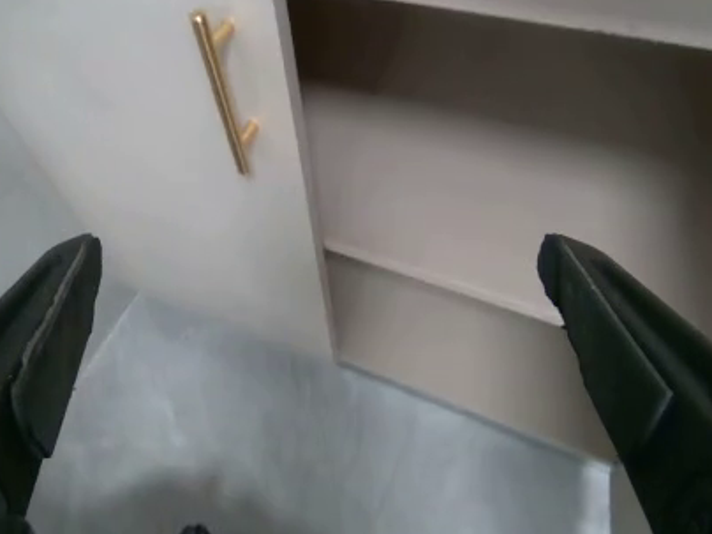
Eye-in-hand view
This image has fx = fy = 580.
Order the point at column 415, row 533 and the point at column 268, row 251 by distance to the camera: which is closest? Answer in a sentence.
Answer:
Comparing the point at column 415, row 533 and the point at column 268, row 251, the smaller distance from the camera belongs to the point at column 268, row 251.
From the camera, how far is the point at column 561, row 446? Answer in a sentence.
Answer:
Measured from the camera, the point at column 561, row 446 is 806 mm away.
how far apart the point at column 415, row 533 and the point at column 268, row 251
Answer in a sentence.
Answer:
The point at column 415, row 533 and the point at column 268, row 251 are 495 mm apart.
Tell me the distance from the camera to the point at column 459, row 272. Answer in a sentence.
Answer:
The range from the camera to the point at column 459, row 272 is 600 mm.
Which is closest to the camera between the point at column 619, row 187 and the point at column 201, row 288? Answer in a sentence.
Answer:
Of the point at column 619, row 187 and the point at column 201, row 288, the one in front from the camera's view is the point at column 619, row 187.
Say the depth of the point at column 363, row 143. Answer in a sentence.
Answer:
The camera sees the point at column 363, row 143 at a depth of 657 mm.
